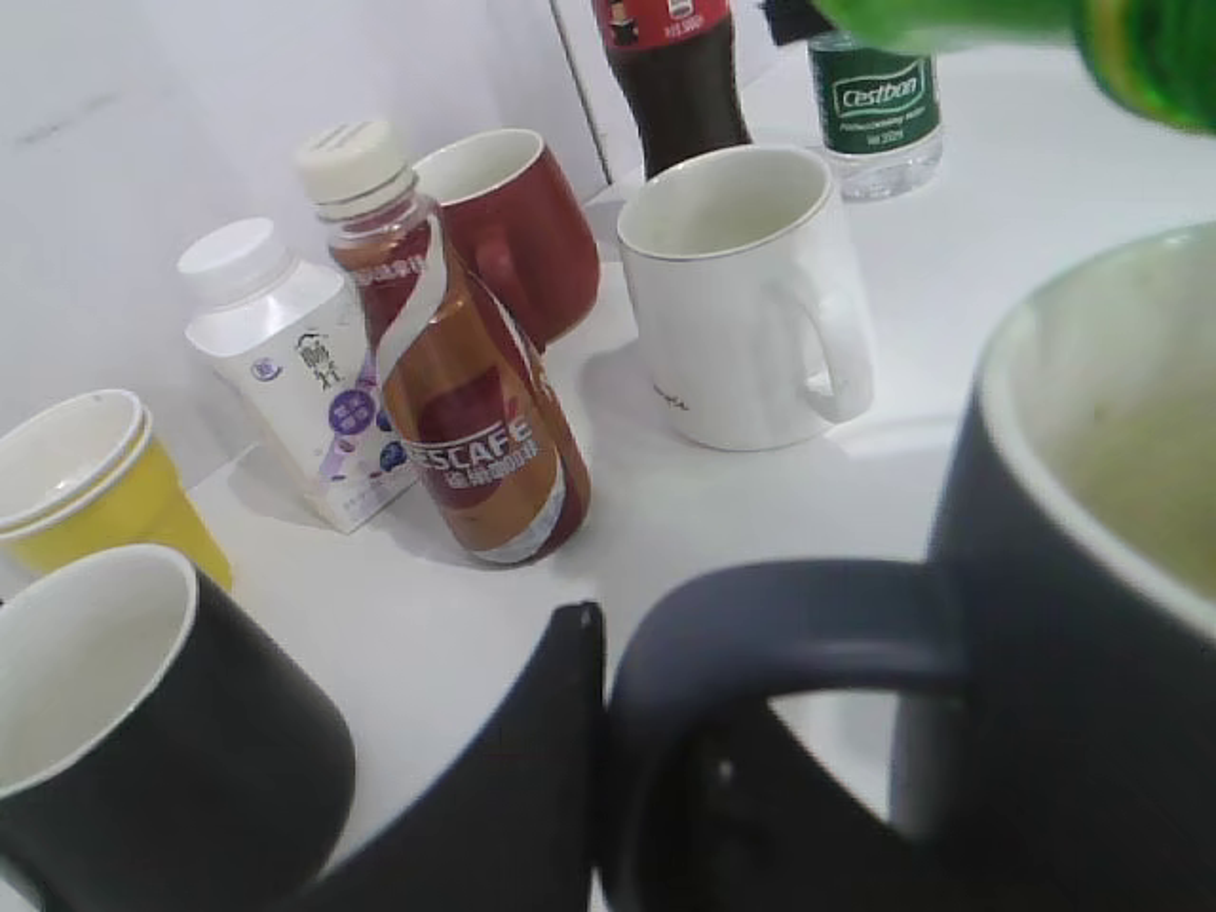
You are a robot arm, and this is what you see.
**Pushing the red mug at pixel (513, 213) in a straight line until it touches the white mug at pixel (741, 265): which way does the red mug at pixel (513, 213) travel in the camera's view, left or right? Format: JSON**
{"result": "right"}

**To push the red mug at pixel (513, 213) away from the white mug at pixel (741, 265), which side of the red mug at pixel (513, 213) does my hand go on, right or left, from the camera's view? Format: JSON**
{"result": "right"}

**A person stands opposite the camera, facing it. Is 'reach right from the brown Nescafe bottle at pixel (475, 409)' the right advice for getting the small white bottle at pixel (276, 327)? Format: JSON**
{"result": "yes"}

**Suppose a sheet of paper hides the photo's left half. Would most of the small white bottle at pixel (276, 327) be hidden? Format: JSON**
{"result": "yes"}

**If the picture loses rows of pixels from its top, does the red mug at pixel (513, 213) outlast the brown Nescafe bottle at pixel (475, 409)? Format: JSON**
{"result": "no"}

